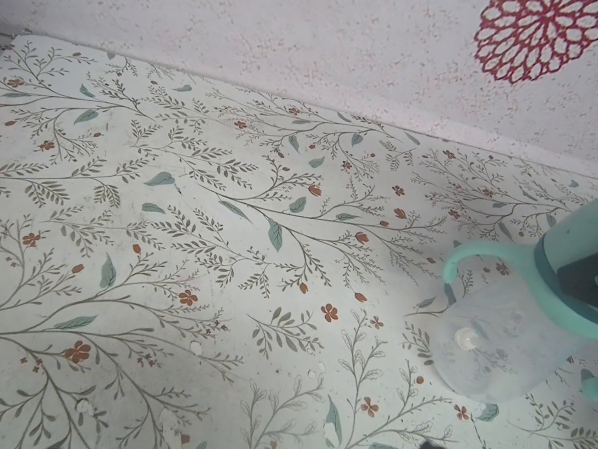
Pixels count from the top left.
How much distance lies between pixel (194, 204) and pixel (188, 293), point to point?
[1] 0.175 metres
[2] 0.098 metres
2

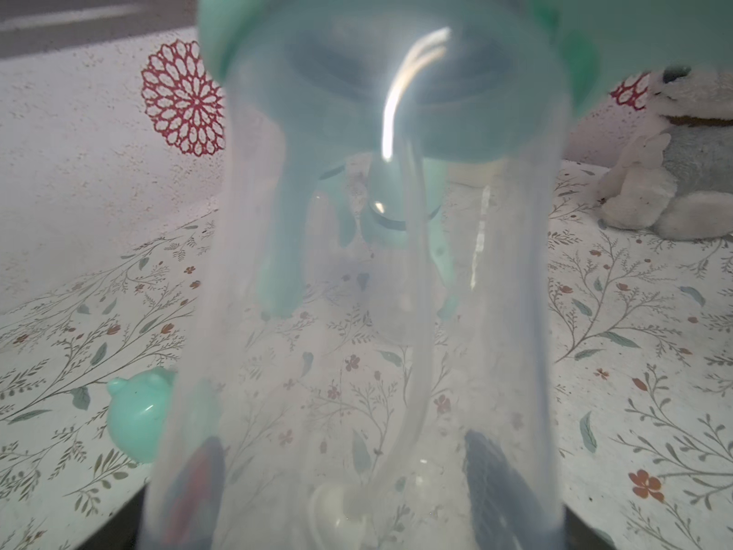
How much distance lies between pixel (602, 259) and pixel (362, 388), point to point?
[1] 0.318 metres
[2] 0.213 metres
1

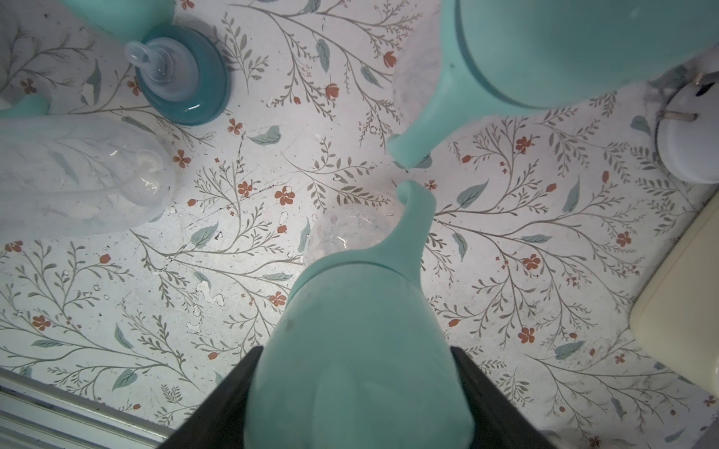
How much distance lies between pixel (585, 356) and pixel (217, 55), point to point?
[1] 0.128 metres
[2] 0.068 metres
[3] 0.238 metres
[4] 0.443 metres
4

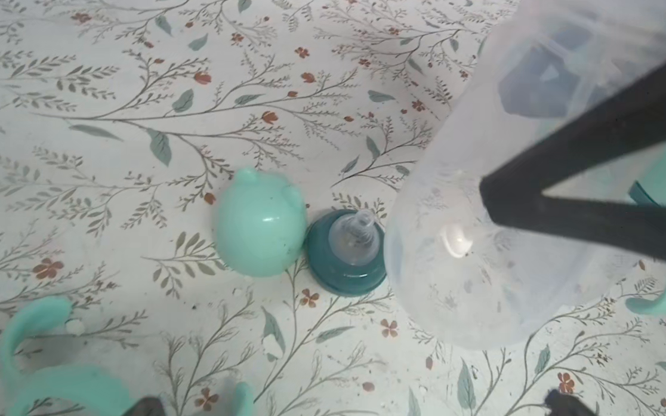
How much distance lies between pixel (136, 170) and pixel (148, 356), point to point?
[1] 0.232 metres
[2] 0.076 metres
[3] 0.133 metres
3

